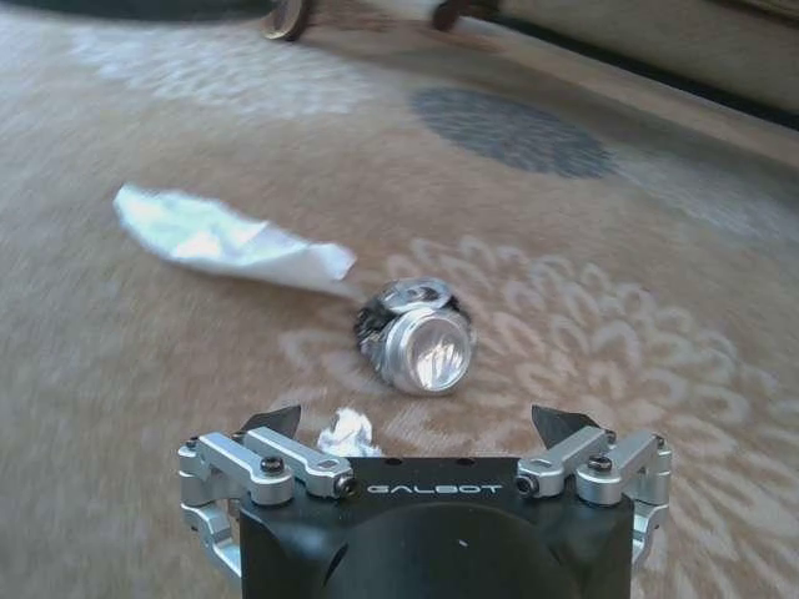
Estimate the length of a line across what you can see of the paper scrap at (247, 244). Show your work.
Real size ≈ 18.8 cm
Opposite edges: (117, 212), (349, 270)
Size in the image = √((349 − 117)² + (270 − 212)²) = 239 px
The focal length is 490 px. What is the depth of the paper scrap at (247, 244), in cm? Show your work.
Distance from the camera = focal length × real size ÷ size in the image = 490 × 18.8 ÷ 239 = 38.5 cm
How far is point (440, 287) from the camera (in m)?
0.366
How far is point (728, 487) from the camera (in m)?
0.330
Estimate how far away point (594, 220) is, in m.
0.623
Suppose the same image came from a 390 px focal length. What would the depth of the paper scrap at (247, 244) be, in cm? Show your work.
Distance from the camera = focal length × real size ÷ size in the image = 390 × 18.8 ÷ 239 = 30.7 cm
